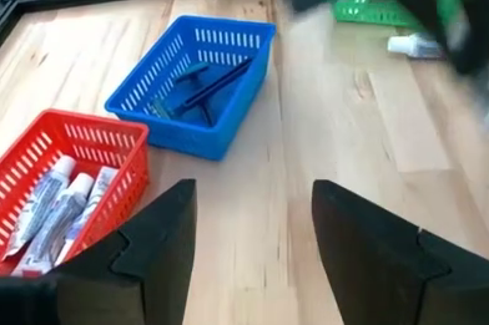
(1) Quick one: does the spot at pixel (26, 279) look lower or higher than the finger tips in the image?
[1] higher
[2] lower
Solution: [2]
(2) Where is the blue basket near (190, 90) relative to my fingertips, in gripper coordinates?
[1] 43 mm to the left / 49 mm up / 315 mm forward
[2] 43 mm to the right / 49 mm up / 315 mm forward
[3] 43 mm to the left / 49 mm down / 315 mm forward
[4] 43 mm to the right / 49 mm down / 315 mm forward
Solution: [3]
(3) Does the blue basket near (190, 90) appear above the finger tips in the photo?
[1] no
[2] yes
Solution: [2]
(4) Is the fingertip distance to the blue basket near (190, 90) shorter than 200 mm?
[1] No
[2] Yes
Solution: [1]
